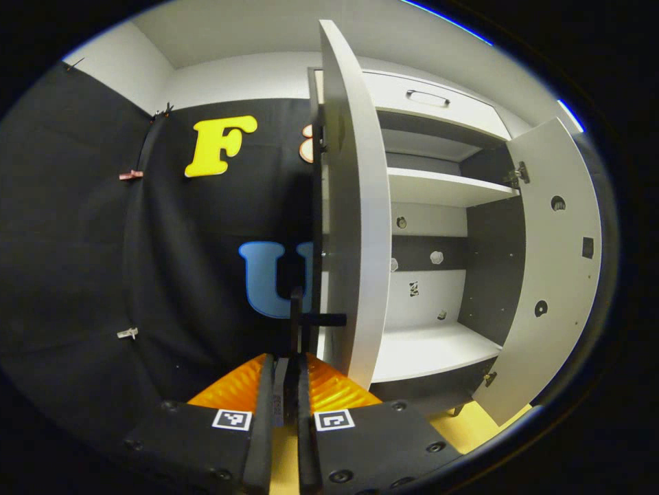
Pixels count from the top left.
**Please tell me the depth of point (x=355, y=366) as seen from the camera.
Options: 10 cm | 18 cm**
10 cm

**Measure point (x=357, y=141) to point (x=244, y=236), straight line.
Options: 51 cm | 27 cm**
51 cm

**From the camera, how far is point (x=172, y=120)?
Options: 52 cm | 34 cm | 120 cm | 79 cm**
52 cm

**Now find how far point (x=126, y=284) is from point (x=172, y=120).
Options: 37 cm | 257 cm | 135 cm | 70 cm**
70 cm

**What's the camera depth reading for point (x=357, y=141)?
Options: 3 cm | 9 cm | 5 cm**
9 cm

